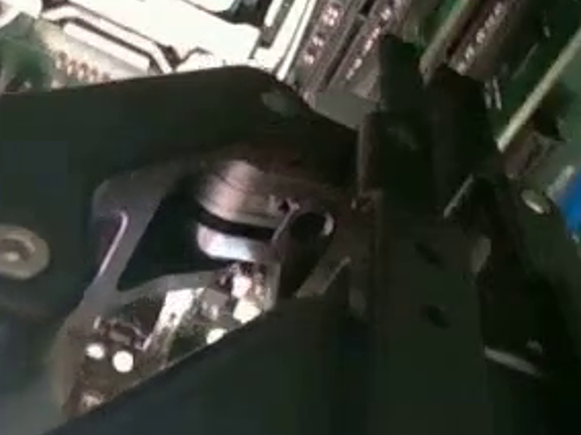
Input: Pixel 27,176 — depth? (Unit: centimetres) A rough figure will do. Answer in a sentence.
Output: From the lens, pixel 27,176 is about 9 cm away.
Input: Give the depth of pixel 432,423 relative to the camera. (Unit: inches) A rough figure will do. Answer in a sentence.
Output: The z-distance from the camera to pixel 432,423 is 3 in.
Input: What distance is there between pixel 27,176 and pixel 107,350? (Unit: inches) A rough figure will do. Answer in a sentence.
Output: Pixel 27,176 and pixel 107,350 sit about 6 in from each other.
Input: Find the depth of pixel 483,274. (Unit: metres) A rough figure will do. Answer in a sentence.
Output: Pixel 483,274 sits 0.11 m from the camera.
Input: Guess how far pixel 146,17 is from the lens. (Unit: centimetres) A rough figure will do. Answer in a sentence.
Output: In camera coordinates, pixel 146,17 has a depth of 18 cm.
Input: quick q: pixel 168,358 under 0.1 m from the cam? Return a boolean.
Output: false
